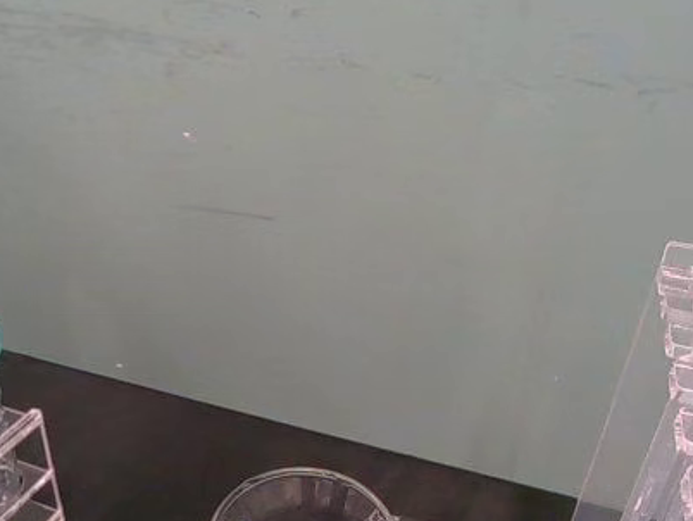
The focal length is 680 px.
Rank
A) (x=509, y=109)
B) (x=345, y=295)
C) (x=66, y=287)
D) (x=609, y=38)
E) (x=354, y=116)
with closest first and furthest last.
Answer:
(x=609, y=38), (x=509, y=109), (x=354, y=116), (x=345, y=295), (x=66, y=287)

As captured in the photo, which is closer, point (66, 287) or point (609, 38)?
point (609, 38)

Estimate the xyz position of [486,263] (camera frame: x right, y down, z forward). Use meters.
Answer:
(0.146, 0.004, 0.737)

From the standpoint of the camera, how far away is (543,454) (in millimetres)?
834

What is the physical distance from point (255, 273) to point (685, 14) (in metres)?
0.495

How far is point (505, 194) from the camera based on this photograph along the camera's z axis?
699mm

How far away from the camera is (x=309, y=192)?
0.759 metres

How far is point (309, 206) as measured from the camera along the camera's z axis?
2.514ft

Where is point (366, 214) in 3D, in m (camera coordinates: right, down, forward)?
(0.020, -0.048, 0.752)

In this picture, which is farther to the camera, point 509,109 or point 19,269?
point 19,269

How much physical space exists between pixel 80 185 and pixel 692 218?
0.679 m

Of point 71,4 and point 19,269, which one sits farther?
point 19,269

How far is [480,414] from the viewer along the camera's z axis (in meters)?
0.833

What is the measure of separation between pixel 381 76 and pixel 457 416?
0.417 meters

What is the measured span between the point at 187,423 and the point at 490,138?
0.416 metres

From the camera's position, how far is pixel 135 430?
406 mm

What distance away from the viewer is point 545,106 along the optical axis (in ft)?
2.138

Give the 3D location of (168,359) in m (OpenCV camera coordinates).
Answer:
(-0.252, 0.140, 0.934)

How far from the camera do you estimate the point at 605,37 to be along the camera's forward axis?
61.3 centimetres

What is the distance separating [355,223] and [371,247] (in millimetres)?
33

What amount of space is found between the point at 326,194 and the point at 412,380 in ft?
0.838

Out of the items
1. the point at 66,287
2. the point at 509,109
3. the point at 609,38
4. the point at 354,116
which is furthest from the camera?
the point at 66,287

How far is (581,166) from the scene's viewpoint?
2.187 ft
